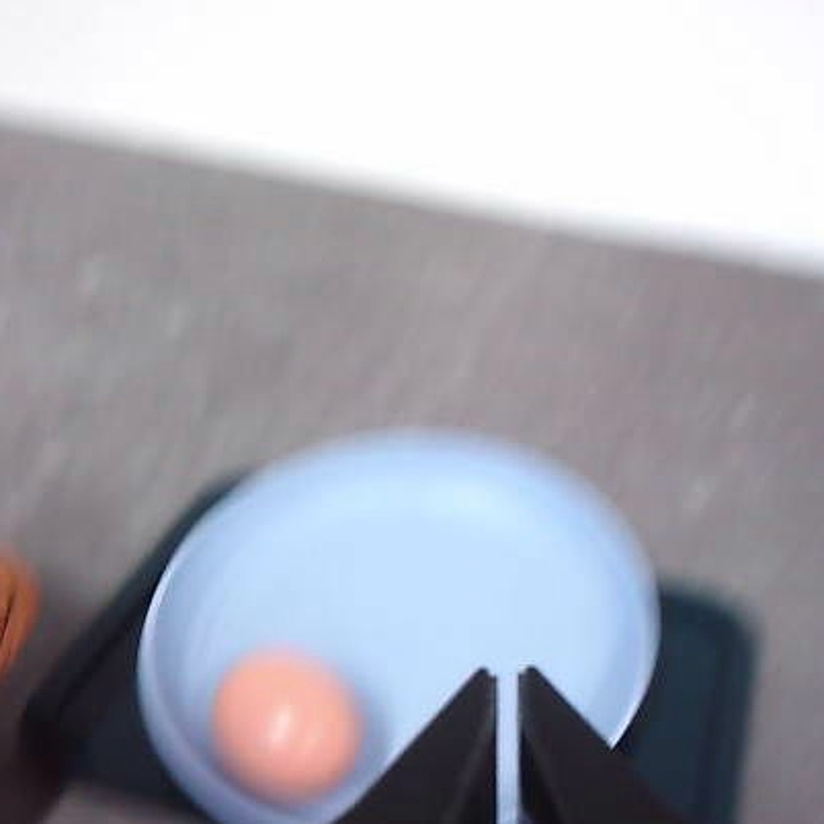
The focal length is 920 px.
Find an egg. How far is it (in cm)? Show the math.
Pixel: (287, 722)
Edge pixels: (286, 650), (286, 802)
Span in pixels = 802 - 650 = 152 px
Real span: about 5.1 cm
Depth = focal length * real span / span in pixels = 920 * 5.1 / 152 = 30.9 cm
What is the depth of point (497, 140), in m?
0.69
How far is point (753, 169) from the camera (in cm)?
64.7
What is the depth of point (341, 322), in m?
0.58
